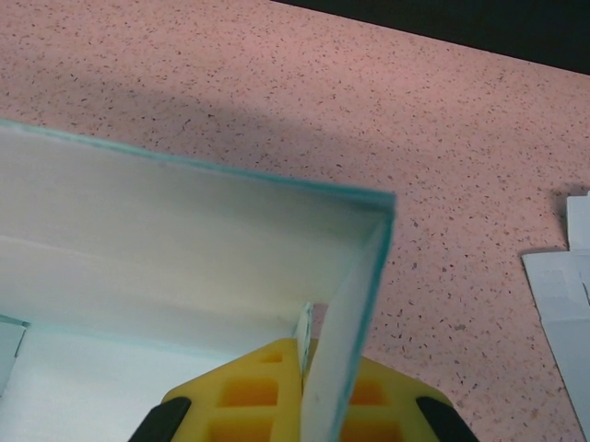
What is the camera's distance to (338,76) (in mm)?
321

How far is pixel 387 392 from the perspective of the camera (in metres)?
0.068

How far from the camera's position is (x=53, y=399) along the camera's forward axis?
18.4 cm

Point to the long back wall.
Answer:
(184,230)

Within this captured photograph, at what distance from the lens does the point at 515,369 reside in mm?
216

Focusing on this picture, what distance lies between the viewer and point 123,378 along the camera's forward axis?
190 millimetres

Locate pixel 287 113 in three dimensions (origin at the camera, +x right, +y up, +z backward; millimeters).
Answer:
(-8, 91, -297)

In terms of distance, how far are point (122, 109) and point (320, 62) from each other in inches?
6.91

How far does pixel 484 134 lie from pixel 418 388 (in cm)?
29.1

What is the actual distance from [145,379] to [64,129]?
20.0 centimetres

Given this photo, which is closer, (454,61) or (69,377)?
(69,377)

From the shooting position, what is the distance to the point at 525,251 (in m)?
0.254

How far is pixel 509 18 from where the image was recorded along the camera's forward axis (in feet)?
1.073

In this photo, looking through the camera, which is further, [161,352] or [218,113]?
[218,113]

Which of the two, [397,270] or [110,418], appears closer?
[110,418]

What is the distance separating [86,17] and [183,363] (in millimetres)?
330

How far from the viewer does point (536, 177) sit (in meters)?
0.286

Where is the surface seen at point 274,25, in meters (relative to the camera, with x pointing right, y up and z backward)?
(-0.021, 0.194, -0.348)
